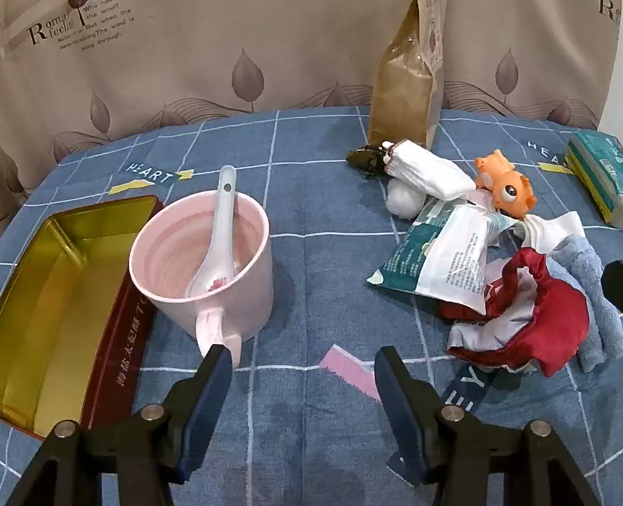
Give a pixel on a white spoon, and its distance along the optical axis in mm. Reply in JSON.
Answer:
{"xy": [218, 230], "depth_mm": 219}

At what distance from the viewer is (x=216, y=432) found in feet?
0.57

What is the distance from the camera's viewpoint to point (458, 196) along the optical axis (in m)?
0.24

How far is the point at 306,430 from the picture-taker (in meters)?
0.17

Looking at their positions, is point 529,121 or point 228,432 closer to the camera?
point 228,432

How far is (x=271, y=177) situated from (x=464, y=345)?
0.27 m

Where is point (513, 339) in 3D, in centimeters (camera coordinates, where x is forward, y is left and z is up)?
(15.5, -12.1, -5.0)

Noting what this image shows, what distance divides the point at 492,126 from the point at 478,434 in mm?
518

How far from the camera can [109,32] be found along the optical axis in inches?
12.98

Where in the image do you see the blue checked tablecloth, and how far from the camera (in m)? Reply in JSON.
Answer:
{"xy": [308, 200], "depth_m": 0.324}

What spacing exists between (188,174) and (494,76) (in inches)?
20.70

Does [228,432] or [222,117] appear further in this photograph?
[222,117]

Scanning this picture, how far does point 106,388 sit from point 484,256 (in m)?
0.29

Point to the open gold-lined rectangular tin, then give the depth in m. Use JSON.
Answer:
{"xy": [46, 307], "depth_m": 0.248}

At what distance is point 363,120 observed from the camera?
440mm

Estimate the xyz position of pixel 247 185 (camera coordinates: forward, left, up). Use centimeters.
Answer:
(34.7, 7.2, 7.7)

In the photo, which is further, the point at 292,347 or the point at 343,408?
the point at 292,347

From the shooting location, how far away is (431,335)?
8.50 inches

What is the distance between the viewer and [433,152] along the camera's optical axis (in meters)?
0.38

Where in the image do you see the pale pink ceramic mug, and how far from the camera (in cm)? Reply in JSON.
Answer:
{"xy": [252, 301], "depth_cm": 19.3}

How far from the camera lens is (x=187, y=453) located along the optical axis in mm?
62
